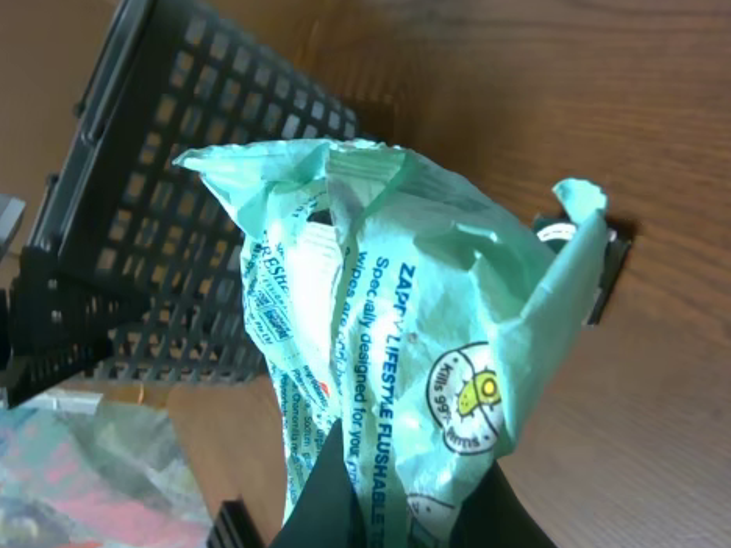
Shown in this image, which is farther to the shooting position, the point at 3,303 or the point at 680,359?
the point at 3,303

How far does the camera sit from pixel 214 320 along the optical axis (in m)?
0.535

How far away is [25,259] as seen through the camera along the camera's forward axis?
0.303 meters

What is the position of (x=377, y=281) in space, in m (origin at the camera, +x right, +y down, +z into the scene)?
(0.002, 0.001, 0.071)

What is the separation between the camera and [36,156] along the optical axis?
2.381 ft

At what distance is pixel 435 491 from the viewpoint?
6.5cm

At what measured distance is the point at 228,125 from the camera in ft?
1.541

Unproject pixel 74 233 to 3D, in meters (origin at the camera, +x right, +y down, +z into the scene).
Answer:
(-0.236, -0.033, 0.421)

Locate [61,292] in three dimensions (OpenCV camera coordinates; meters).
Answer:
(-0.186, 0.011, 0.318)

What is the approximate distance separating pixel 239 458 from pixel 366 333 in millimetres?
645

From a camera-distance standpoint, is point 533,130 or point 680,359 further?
point 533,130

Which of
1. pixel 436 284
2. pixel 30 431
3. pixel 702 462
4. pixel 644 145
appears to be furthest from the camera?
pixel 30 431

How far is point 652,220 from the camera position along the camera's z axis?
0.314m

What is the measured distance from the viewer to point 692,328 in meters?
0.280

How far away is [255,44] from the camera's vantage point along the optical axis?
1.533ft

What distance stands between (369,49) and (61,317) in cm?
52.2

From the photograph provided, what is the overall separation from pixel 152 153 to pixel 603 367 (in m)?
0.390

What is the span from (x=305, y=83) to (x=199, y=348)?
29.4 centimetres

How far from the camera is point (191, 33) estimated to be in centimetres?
42.6

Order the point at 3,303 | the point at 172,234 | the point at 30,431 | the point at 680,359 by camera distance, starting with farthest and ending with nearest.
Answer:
1. the point at 30,431
2. the point at 172,234
3. the point at 3,303
4. the point at 680,359

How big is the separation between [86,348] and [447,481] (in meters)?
0.408

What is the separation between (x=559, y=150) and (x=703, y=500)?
25.2 centimetres

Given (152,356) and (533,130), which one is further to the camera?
(152,356)
